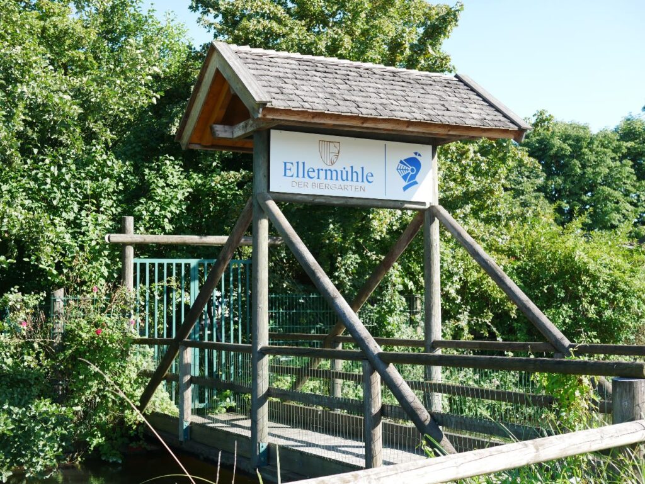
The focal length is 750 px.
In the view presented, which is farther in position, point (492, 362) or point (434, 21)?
point (434, 21)

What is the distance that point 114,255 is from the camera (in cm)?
1124

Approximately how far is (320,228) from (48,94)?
4598 millimetres

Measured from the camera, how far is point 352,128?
7.29m

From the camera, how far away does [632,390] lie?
148 inches

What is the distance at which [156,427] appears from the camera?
921 centimetres

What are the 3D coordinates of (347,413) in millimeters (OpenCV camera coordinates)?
(214, 1480, 6480)

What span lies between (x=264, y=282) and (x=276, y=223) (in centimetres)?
66

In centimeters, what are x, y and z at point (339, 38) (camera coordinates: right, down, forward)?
(30, -348, 1285)

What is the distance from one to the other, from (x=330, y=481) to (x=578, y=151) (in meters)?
32.1

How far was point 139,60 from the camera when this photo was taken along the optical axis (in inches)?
506

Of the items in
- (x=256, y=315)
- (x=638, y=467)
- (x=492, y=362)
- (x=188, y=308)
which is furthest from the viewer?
(x=188, y=308)

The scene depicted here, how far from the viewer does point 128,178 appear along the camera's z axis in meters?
12.2

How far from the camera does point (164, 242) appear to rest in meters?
10.0

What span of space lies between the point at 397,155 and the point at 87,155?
6.07m

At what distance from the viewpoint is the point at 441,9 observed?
1477 cm

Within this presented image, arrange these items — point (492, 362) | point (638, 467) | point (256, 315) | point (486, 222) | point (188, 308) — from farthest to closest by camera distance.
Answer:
point (486, 222) → point (188, 308) → point (256, 315) → point (492, 362) → point (638, 467)

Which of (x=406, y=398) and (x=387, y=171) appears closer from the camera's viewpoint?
(x=406, y=398)

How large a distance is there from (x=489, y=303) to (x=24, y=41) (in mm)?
8777

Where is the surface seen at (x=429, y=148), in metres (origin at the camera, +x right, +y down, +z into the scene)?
(1.14, -1.00, 8.01)

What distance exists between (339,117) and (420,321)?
5755mm

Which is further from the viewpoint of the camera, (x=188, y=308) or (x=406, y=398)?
(x=188, y=308)

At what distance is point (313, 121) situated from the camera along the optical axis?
6.80 metres
